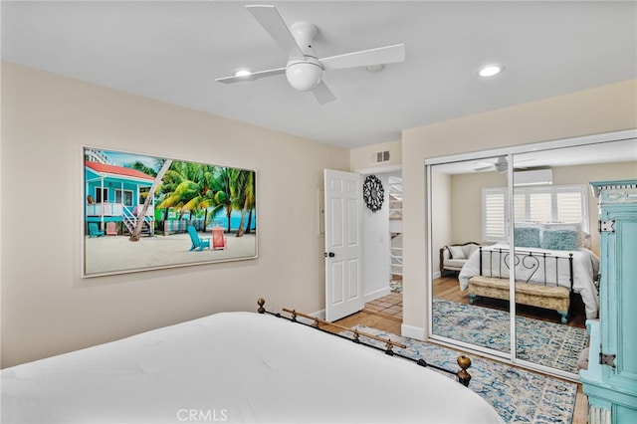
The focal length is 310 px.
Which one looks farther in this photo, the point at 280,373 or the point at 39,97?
the point at 39,97

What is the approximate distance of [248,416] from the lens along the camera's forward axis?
1.17 metres

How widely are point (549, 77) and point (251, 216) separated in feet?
9.56

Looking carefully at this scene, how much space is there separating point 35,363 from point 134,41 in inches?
72.8

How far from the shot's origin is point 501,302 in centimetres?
314

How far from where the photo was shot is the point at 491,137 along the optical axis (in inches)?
121

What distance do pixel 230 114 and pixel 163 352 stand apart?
229cm

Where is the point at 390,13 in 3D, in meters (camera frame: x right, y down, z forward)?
(0.37, -1.03, 1.60)

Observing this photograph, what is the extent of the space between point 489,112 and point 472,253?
145 cm

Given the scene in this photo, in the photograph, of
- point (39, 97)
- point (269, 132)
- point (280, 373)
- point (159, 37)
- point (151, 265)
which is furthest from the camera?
point (269, 132)

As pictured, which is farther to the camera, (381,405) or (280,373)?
(280,373)

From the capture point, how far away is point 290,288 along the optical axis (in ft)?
12.5

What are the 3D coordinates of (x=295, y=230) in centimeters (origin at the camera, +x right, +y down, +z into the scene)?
(-30, 23, 389)

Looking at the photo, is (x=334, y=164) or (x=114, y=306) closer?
(x=114, y=306)

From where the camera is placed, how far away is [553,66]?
2.18 m

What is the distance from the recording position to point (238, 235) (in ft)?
10.7

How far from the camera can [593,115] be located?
2.56 meters

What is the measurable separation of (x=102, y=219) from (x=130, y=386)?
1.52 metres

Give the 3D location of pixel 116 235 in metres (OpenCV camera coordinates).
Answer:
(-1.60, 0.19, 2.45)

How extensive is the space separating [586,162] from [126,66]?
373 centimetres

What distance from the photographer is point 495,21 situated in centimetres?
168

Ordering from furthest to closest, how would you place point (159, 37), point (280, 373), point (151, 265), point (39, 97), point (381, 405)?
point (151, 265), point (39, 97), point (159, 37), point (280, 373), point (381, 405)

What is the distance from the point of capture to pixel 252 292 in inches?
134
